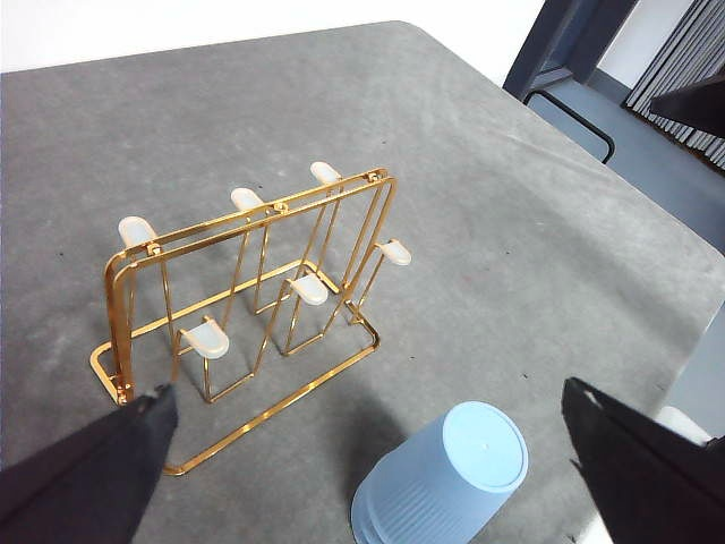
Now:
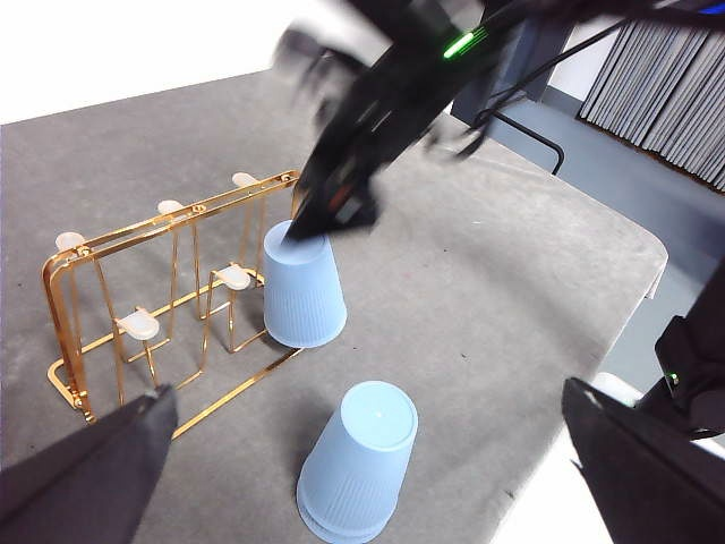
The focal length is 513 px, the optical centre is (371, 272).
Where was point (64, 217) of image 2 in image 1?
[110, 179]
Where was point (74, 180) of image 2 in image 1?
[122, 139]
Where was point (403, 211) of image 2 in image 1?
[464, 204]
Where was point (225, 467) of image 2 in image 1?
[276, 484]
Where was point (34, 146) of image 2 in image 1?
[80, 95]
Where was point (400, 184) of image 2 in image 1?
[461, 172]
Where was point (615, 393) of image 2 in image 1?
[681, 432]
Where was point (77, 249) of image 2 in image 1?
[147, 247]
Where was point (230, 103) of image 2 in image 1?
[286, 65]
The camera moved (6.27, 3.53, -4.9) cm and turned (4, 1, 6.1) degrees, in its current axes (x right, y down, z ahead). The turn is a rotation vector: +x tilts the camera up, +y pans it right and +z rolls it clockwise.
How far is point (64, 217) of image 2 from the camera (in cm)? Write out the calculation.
In image 1: (110, 179)
Lens distortion: small
With the camera's turn undone = (110, 179) rotated by (-4, -1, -6.1) degrees = (94, 243)
Shift in x = 94 - 64 = 30 px
Pixels from centre = 94 - 371 = -277 px
Depth = (focal length · move right - pixels from centre · move ahead) / shift = (513 · 6.27 - (-277) · (-4.9)) / 30 = (3216.51 - 1357.3) / 30 = 1859.21 / 30 = 62.0 cm
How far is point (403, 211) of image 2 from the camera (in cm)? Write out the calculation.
In image 1: (464, 204)
Lens distortion: small
With the camera's turn undone = (464, 204) rotated by (-4, -1, -6.1) degrees = (448, 231)
Shift in x = 448 - 403 = 45 px
Pixels from centre = 448 - 371 = 77 px
Depth = (focal length · move right - pixels from centre · move ahead) / shift = (513 · 6.27 - 77 · (-4.9)) / 45 = (3216.51 - (-377.3)) / 45 = 3593.81 / 45 = 79.9 cm
